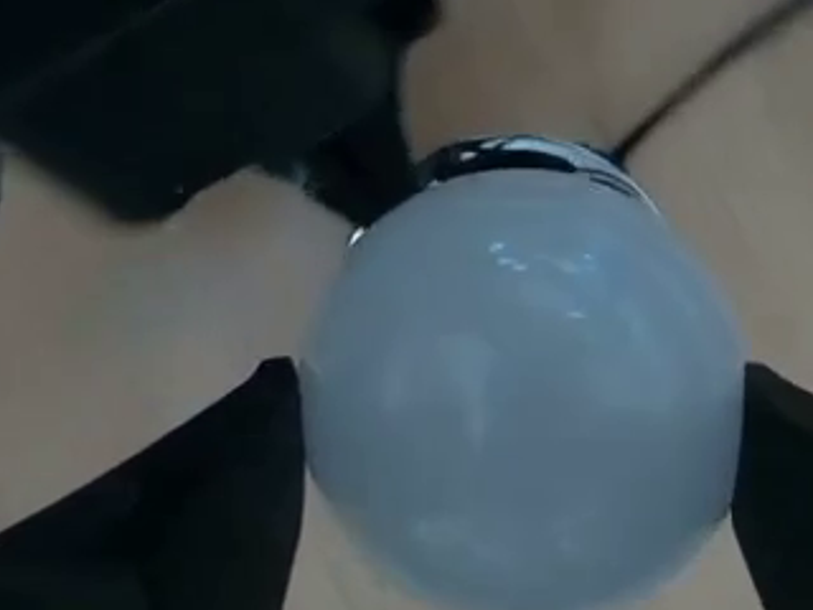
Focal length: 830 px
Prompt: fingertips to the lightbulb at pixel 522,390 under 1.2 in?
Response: Yes

